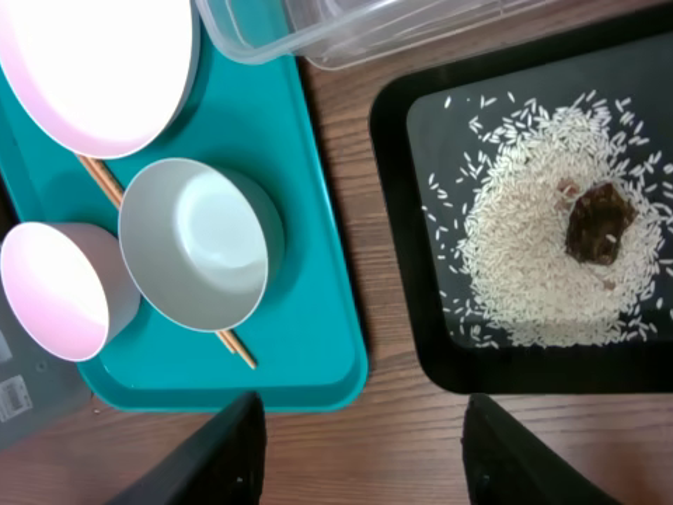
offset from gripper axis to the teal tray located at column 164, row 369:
left by 183 millimetres, down by 200 millimetres
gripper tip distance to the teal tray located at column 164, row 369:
375 millimetres
